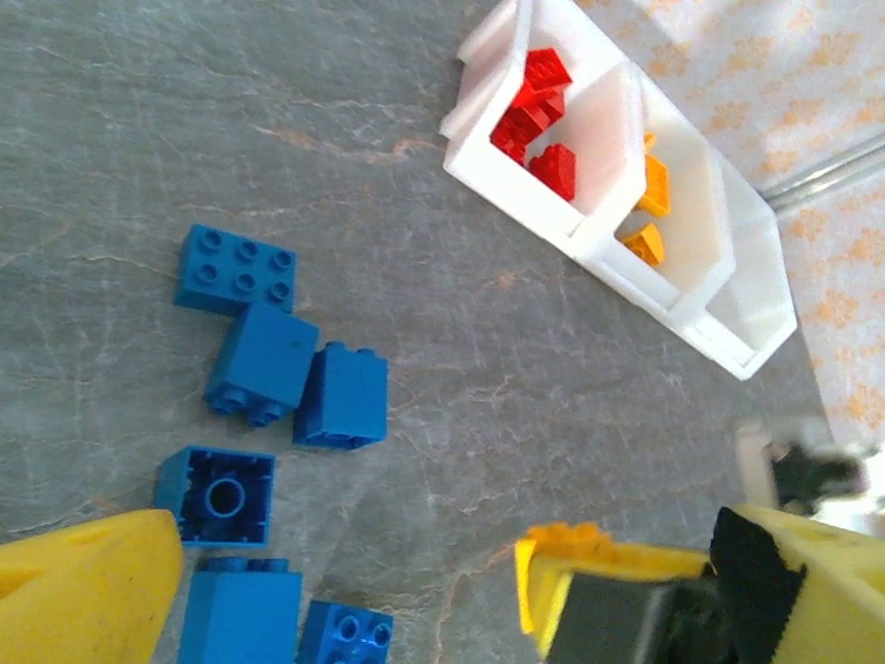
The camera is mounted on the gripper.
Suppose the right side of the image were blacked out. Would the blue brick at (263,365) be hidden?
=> no
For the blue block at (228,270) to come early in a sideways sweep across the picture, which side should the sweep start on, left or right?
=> left
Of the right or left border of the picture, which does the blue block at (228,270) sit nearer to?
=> left
